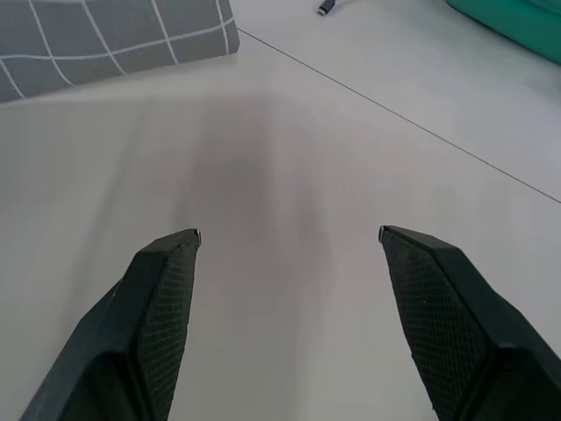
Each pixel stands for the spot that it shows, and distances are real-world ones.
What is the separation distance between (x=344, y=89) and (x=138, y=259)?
0.271m

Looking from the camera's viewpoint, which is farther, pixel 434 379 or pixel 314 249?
pixel 314 249

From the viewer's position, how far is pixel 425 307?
0.074 metres

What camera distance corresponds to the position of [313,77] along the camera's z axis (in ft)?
1.010

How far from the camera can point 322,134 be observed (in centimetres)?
26.8

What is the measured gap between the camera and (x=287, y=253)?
20.3 centimetres

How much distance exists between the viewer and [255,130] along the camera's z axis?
0.264 metres

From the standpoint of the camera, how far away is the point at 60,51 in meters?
0.219

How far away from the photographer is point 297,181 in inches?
9.41

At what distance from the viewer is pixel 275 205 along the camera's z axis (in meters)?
0.226

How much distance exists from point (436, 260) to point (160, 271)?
0.057 metres

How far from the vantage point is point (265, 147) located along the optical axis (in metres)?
0.256

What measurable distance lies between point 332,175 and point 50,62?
0.657ft

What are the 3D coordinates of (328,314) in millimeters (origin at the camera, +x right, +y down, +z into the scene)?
(27, 54, 179)

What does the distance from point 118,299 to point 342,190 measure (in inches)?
7.42

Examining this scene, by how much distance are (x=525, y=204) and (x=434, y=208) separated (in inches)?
2.49

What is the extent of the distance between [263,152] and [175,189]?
0.069m

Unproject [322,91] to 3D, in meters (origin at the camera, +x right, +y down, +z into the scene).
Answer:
(0.040, -0.102, 0.298)

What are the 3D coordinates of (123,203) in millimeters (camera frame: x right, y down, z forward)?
(-98, -4, 221)

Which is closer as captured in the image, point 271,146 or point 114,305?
point 114,305

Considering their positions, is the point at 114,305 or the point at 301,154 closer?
the point at 114,305
